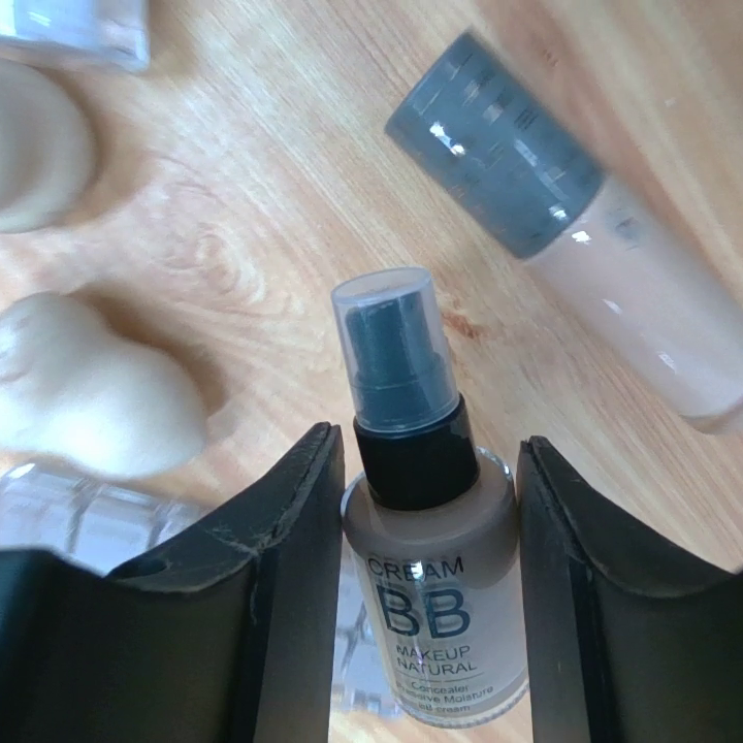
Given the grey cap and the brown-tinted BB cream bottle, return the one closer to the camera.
The closer one is the brown-tinted BB cream bottle.

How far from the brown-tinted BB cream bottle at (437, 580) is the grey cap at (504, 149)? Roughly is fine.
Approximately 9 cm.

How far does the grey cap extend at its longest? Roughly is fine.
Roughly 5 cm.

